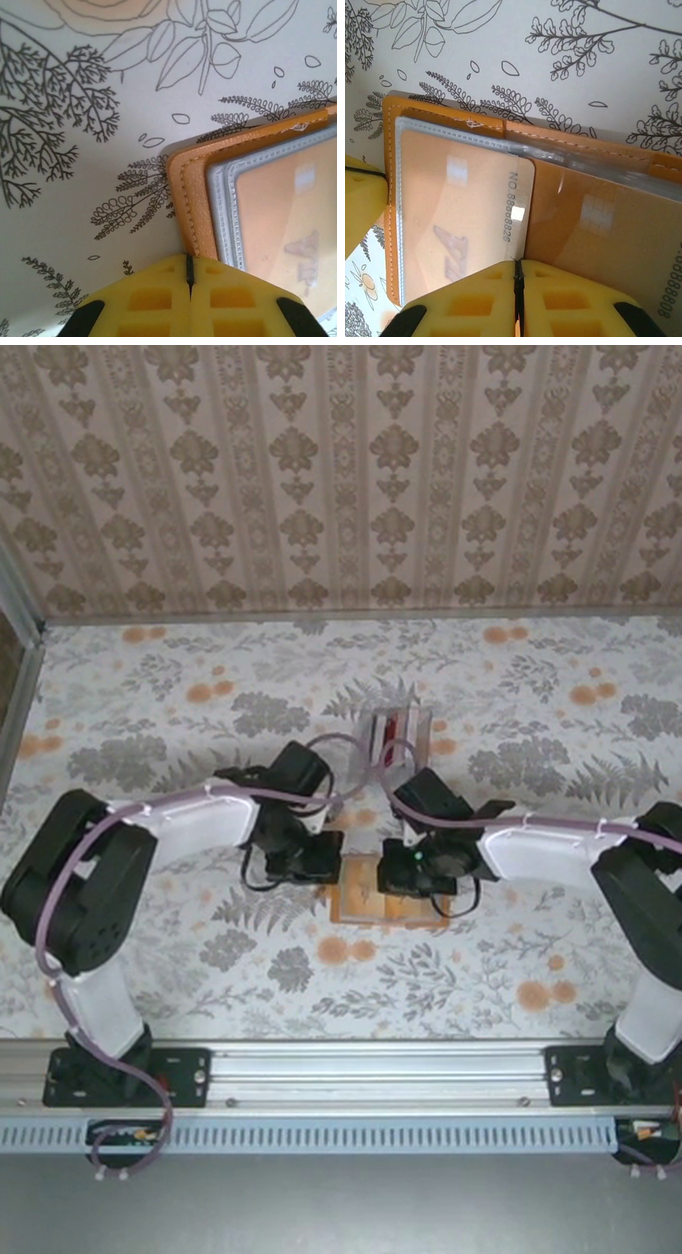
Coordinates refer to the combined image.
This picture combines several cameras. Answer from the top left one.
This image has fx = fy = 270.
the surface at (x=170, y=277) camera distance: 75 millimetres.
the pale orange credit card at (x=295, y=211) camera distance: 95 millimetres.
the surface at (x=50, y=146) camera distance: 70 millimetres.
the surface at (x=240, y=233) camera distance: 91 millimetres.
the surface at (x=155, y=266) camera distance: 81 millimetres.
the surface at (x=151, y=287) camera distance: 70 millimetres.
